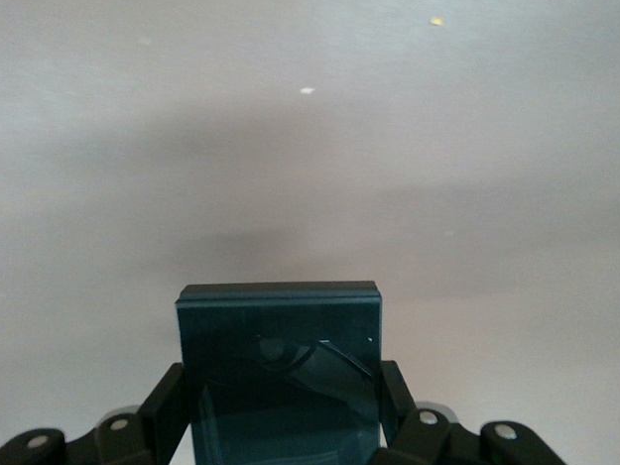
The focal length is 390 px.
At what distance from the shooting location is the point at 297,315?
0.125m

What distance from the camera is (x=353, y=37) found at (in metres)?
0.215

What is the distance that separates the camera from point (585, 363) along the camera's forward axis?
0.304m

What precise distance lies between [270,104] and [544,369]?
294 millimetres

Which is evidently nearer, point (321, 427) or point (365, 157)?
point (321, 427)

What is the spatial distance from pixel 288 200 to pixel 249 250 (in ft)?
0.149

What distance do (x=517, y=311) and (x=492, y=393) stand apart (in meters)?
0.081

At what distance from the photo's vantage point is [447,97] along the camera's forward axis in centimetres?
22.7

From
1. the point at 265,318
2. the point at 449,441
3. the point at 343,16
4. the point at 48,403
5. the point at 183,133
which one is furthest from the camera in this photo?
the point at 48,403

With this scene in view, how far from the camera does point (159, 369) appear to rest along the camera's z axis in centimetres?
30.7

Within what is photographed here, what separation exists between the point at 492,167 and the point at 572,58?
72 millimetres

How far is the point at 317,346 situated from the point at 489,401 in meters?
0.264

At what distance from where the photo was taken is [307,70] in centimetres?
22.2

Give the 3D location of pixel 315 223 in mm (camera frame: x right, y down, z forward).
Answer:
(4, -6, 259)

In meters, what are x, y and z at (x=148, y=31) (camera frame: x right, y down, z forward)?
(-0.091, -0.113, 0.214)

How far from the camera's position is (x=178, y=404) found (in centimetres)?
13.3

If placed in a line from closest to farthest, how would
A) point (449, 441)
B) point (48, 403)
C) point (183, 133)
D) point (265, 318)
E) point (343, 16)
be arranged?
point (449, 441)
point (265, 318)
point (343, 16)
point (183, 133)
point (48, 403)

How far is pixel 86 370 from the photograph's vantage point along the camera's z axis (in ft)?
1.011

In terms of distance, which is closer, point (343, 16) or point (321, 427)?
point (321, 427)

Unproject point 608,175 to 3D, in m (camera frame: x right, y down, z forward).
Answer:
(0.192, -0.036, 0.245)

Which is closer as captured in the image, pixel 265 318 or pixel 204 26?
pixel 265 318

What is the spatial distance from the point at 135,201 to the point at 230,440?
0.571 ft

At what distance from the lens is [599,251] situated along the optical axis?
0.871 feet
